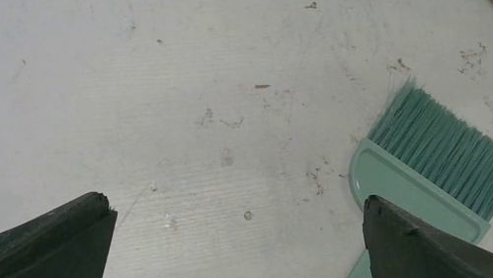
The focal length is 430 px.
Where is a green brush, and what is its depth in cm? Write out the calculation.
Position in the image: (428, 162)
Edge pixels: (371, 131), (492, 217)
Apparent span = sqrt((492 - 371)^2 + (217 - 131)^2) = 148 px
Actual span ≈ 12.0 cm
Depth = focal length * actual span / apparent span = 430 * 12.0 / 148 = 34.9 cm
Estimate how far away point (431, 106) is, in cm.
36.5
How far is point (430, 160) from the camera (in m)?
0.354
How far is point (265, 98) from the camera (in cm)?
36.3
